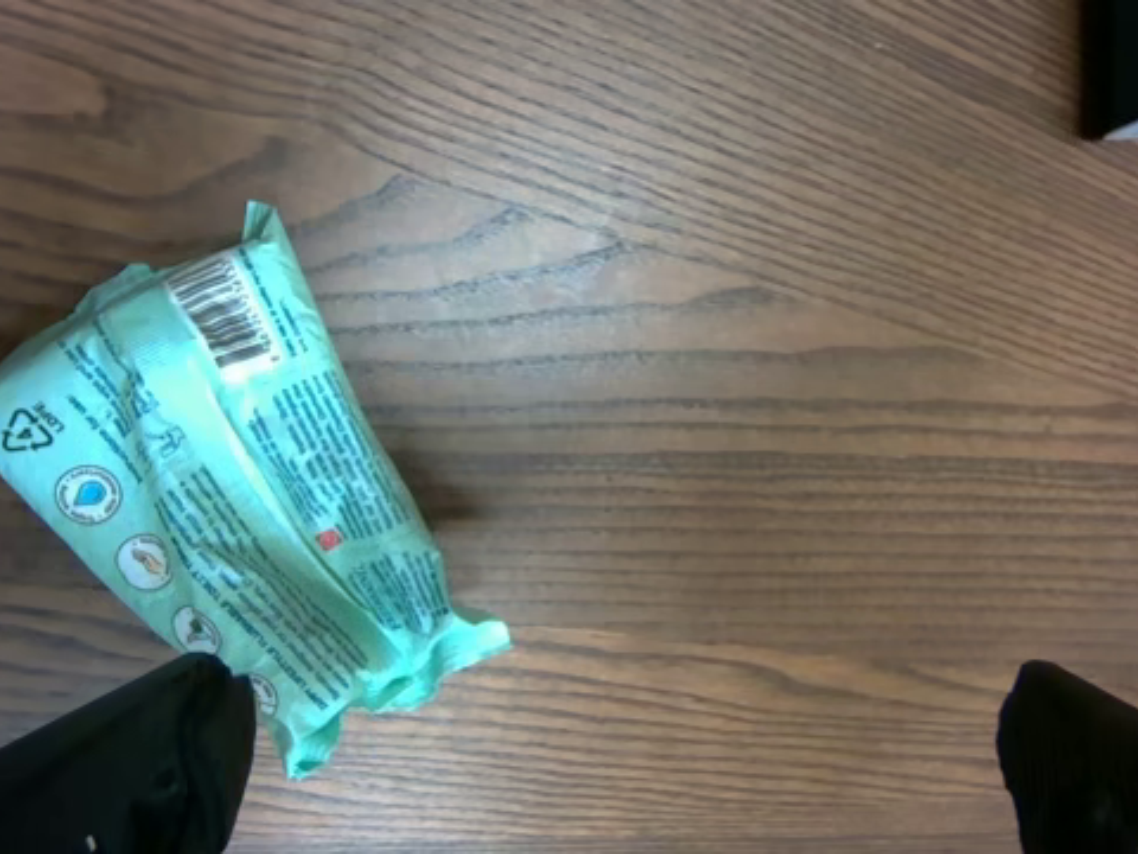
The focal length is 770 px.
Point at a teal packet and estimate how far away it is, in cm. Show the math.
Position in the image: (164, 423)
Endpoints: (93, 290), (338, 734)
Size in pixels = sqrt((338 - 93)**2 + (734 - 290)**2) = 507 px
Physical size ~ 11.8 cm
Distance = focal length * physical size / size in pixels = 770 * 11.8 / 507 = 17.9 cm
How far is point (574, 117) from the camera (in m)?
0.21
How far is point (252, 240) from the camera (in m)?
0.18
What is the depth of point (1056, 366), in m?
0.30
